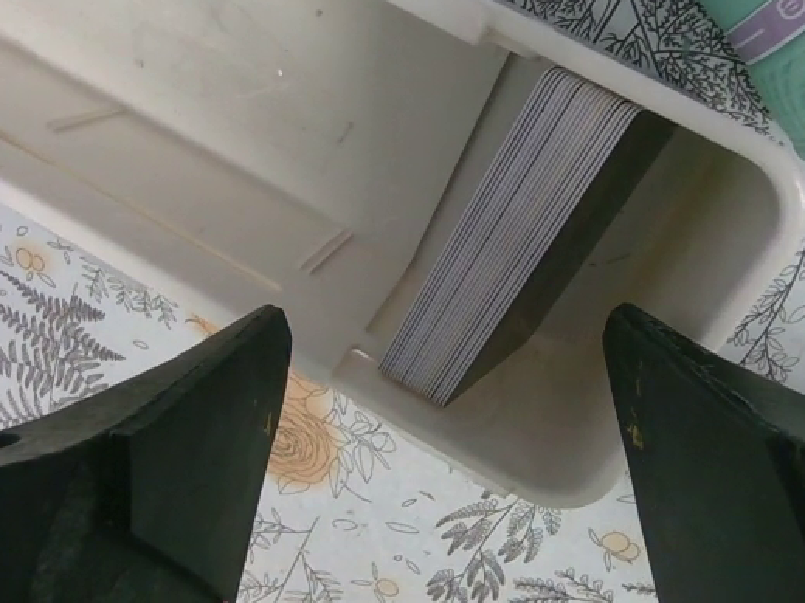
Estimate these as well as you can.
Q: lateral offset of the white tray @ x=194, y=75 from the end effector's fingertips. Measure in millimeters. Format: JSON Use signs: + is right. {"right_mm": -78}
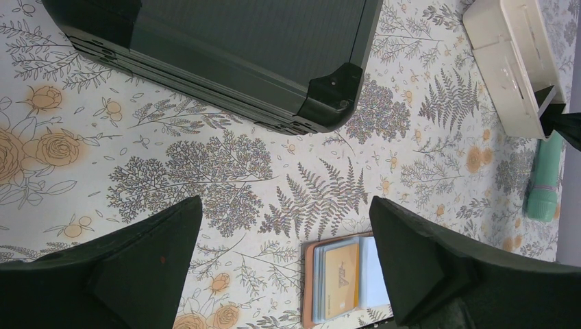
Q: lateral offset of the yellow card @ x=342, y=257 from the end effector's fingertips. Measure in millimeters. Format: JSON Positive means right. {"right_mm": 63}
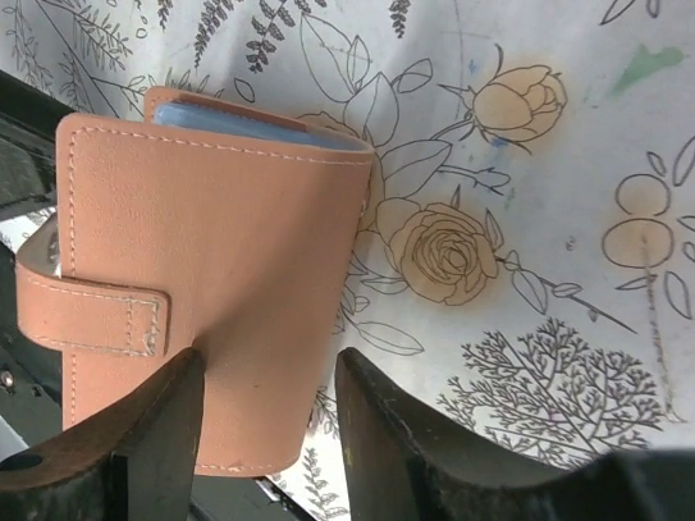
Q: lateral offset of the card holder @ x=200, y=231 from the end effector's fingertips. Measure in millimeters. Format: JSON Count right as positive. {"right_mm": -16}
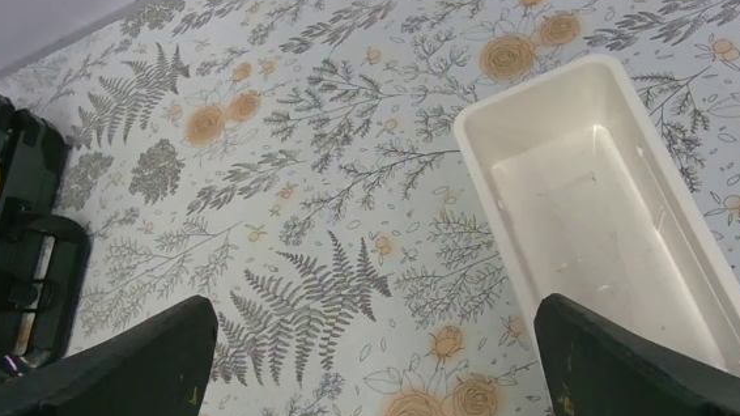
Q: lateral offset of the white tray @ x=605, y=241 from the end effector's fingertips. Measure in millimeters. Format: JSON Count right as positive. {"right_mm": 137}
